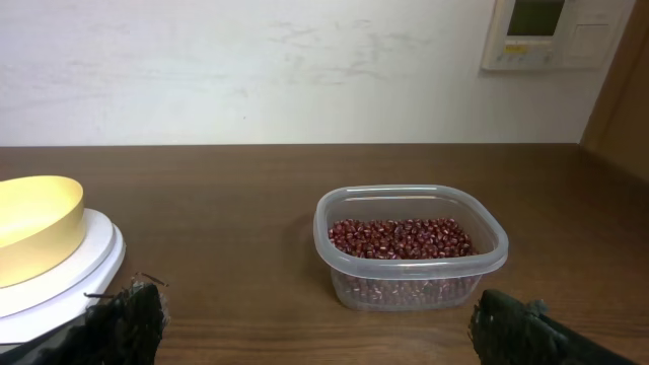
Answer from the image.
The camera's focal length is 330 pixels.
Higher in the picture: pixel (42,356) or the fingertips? The fingertips
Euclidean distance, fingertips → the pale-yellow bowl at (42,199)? About 36.5 cm
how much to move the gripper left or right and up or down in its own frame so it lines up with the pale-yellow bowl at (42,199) Left by 28.3 cm, down by 8.0 cm
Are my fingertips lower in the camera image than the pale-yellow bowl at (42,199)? Yes
